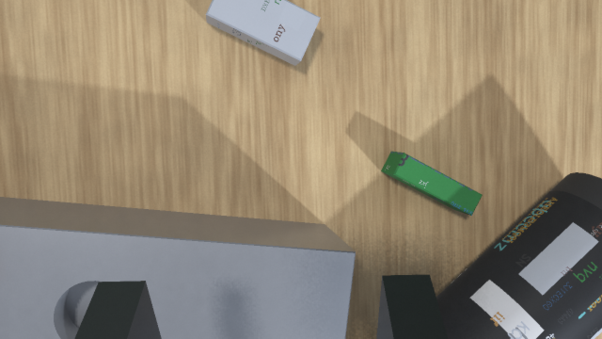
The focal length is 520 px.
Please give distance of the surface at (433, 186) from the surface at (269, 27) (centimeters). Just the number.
12
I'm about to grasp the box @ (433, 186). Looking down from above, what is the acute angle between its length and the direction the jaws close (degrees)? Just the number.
29
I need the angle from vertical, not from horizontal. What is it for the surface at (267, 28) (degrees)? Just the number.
90
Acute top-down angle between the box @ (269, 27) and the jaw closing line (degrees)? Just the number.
26
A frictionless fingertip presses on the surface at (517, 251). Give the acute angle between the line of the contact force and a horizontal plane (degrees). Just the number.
18
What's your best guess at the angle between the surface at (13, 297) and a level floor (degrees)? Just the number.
0
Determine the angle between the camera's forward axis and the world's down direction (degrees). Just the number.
10
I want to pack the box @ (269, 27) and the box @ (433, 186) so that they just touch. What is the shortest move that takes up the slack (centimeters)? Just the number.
7
